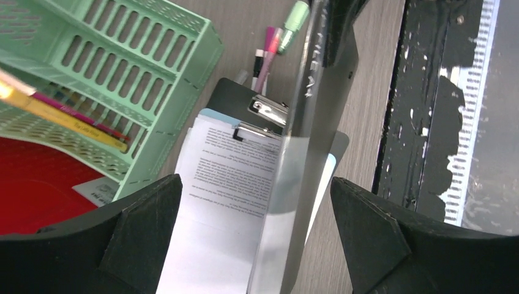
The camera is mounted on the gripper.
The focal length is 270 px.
Where would you grab the mint-green slotted plastic file rack @ (122, 67), its left or right side, to pull it out toward the nearest side edge of the image? Format: JSON
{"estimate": "left"}
Nudging the red folder @ (37, 177) sideways with fingers on its right side in the camera's view: away from the gripper or toward the gripper? Format: JSON
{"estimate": "away from the gripper"}
If the red folder @ (37, 177) stays put and the thin glossy grey-black folder @ (311, 116) is nudged so they touch, which way is the thin glossy grey-black folder @ (311, 116) nudged, right or left, as the camera sees it? Format: JSON
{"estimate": "left"}
Would the centre of the photo get closer to the mint-green slotted plastic file rack @ (122, 67) if the mint-green slotted plastic file rack @ (122, 67) were nudged slightly rightward? Format: JSON
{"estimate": "yes"}
